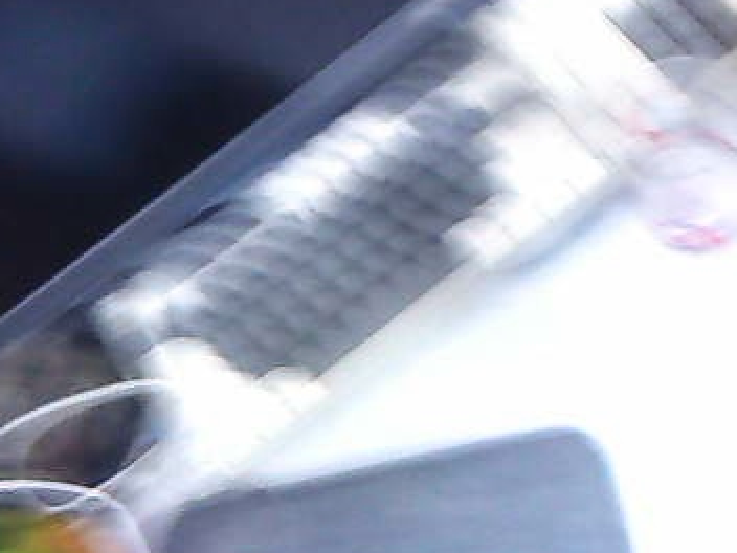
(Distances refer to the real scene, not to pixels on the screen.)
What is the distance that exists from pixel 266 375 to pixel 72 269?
5.72 inches

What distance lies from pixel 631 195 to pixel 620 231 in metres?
0.023

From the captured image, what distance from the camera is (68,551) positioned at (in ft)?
1.730

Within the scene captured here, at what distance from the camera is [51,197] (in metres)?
0.432

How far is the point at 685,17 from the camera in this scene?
0.556m

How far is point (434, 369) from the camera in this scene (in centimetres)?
57.6

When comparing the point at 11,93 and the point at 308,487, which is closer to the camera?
the point at 11,93

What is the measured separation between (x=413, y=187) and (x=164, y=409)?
0.647ft

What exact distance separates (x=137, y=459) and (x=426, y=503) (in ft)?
0.593

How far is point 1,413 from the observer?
21.35 inches

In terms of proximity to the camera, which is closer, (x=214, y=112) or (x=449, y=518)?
(x=214, y=112)

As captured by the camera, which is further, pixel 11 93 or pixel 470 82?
pixel 470 82

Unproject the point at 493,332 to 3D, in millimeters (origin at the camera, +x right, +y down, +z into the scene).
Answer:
(75, 34, 571)

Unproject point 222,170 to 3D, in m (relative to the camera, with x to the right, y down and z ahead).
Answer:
(-0.069, -0.051, 0.468)

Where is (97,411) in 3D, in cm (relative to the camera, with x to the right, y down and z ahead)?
(-15.5, 7.8, 58.6)

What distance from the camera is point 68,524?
1.764 feet

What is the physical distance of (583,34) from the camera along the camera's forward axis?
577mm

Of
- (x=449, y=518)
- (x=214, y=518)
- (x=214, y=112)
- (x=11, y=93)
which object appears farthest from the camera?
(x=214, y=518)

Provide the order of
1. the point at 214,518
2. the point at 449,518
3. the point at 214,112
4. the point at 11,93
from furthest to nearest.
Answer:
the point at 214,518
the point at 449,518
the point at 214,112
the point at 11,93

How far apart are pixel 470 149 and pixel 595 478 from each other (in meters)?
0.210

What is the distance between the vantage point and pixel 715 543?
18.54 inches

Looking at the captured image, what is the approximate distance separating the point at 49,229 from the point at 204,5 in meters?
0.124

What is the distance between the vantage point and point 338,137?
611 mm
